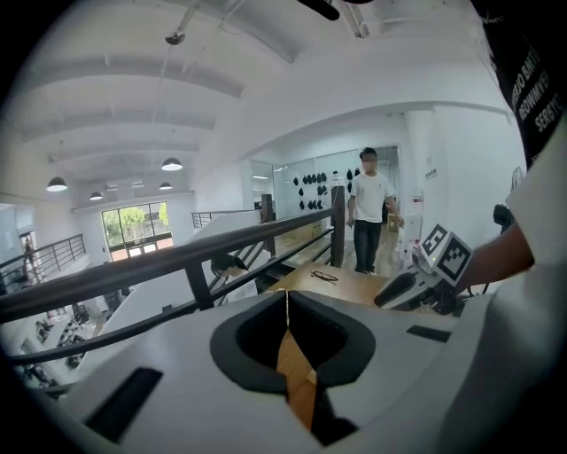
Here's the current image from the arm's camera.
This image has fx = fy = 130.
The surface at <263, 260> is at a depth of 254 centimeters.
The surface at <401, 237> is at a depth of 225 centimeters.
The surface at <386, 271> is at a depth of 175 centimeters.
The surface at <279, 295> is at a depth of 10 centimeters.
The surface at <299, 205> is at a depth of 424 centimeters.
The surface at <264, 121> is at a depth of 206 centimeters.
